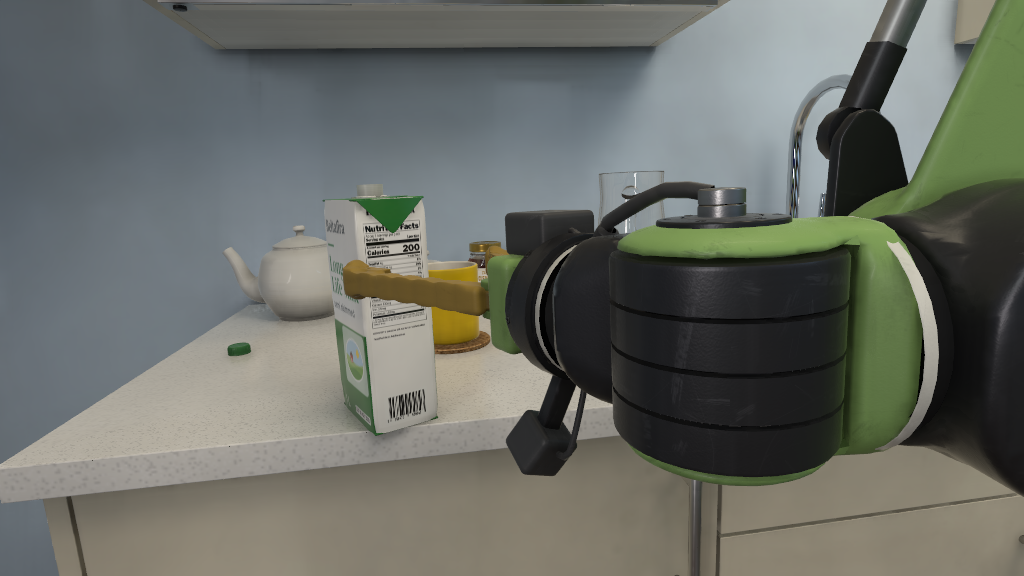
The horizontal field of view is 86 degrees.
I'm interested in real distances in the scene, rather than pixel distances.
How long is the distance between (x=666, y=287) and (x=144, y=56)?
1092mm

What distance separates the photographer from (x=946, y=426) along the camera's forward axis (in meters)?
0.17

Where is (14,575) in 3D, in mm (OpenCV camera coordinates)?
(-950, 549, 1049)

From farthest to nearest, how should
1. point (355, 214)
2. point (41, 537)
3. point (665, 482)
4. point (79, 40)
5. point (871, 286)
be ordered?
point (41, 537)
point (79, 40)
point (665, 482)
point (355, 214)
point (871, 286)

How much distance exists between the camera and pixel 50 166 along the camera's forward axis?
3.081 ft

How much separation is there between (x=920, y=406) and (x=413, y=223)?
35.6cm

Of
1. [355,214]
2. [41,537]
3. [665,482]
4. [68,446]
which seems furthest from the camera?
[41,537]

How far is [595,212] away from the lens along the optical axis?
1.10m

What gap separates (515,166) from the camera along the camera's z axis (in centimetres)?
105.7

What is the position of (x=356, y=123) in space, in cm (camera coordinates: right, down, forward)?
(-28.3, -30.0, 100.0)

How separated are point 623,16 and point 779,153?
19.30 inches

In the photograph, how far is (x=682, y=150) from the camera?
1.10 meters

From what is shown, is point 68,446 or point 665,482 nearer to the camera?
point 68,446

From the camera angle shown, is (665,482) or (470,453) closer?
(470,453)

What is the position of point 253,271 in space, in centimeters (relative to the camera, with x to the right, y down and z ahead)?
(-47.9, -3.1, 101.8)

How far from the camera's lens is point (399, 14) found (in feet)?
2.63

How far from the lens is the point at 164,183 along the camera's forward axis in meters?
0.97

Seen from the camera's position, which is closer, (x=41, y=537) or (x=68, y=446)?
(x=68, y=446)

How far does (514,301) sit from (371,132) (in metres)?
0.85

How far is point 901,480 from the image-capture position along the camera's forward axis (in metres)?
0.60

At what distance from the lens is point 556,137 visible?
1.06 meters

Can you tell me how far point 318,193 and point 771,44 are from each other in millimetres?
929

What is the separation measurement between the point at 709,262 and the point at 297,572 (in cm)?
51.9
